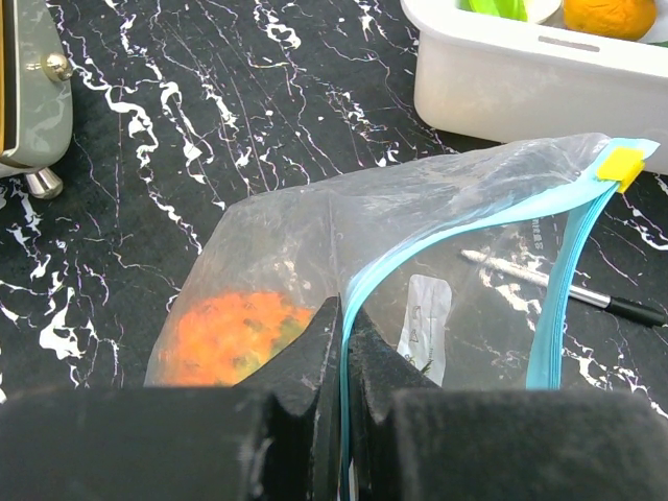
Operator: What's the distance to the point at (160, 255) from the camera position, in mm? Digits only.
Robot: 376
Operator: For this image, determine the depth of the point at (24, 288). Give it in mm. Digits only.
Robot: 368
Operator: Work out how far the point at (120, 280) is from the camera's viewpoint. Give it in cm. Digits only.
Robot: 36.9
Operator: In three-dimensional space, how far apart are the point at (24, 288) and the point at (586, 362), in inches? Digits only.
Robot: 17.6
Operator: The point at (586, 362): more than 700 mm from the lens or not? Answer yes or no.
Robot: No.
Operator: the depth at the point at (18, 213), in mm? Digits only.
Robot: 392
